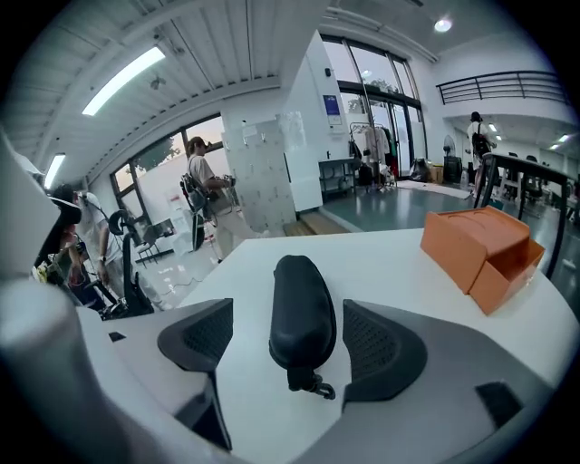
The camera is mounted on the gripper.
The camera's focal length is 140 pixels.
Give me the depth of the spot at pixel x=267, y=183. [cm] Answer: 217.3 cm
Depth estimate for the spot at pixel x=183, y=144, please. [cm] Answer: 218.1 cm
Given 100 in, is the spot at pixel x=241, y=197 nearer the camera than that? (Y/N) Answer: Y
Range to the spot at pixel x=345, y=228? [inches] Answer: 64.3 in
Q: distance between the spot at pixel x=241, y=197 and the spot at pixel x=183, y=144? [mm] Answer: 1949 mm
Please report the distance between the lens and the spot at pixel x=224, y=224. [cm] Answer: 151.5 cm
